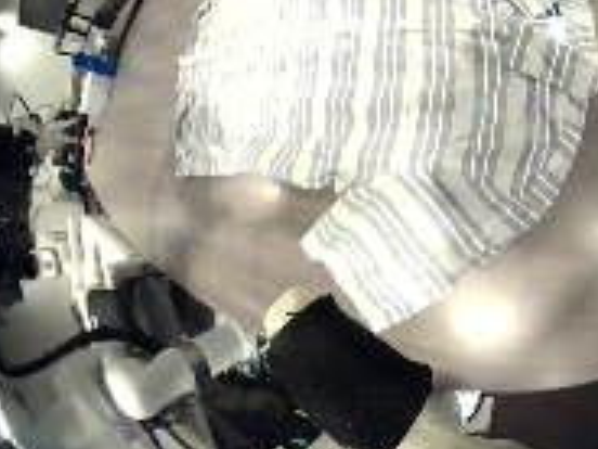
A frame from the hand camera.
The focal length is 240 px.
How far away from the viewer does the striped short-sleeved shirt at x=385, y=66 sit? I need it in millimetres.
About 238mm.
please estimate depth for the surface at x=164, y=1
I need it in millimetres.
About 586mm.
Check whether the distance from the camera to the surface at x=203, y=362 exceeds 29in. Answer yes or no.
No.
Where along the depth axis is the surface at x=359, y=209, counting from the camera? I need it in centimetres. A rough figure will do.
About 28cm.
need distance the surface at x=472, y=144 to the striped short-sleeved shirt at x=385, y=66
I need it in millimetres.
About 139mm.
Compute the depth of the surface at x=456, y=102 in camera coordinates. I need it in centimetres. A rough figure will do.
About 21cm.
